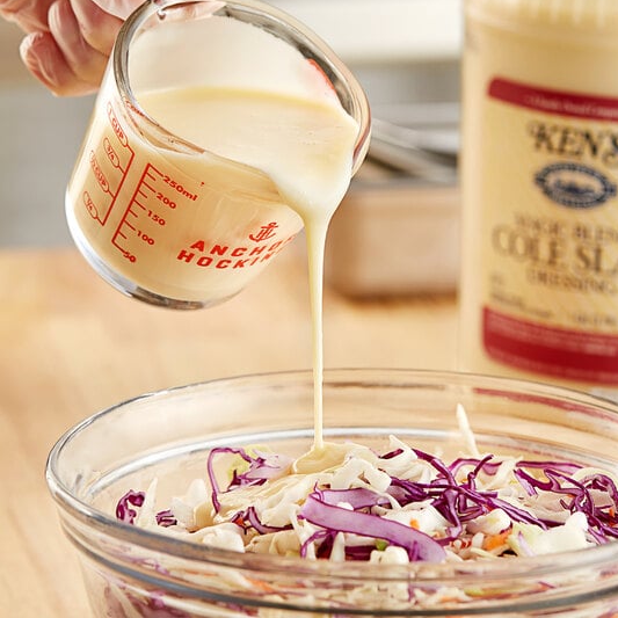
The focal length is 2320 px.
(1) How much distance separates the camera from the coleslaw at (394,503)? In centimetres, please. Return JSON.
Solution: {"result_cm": 70.8}
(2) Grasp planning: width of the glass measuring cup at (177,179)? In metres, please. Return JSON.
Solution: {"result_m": 0.088}
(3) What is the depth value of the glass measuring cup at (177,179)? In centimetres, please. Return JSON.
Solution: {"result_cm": 73.3}
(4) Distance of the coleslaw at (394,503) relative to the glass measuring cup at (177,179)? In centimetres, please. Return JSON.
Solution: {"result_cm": 12.3}
